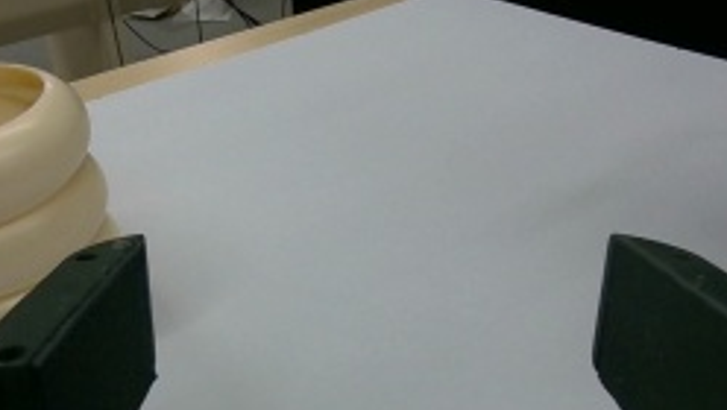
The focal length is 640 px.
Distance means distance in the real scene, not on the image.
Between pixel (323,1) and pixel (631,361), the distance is 60in.
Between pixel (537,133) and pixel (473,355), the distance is 8in.
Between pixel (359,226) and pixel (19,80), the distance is 7in.
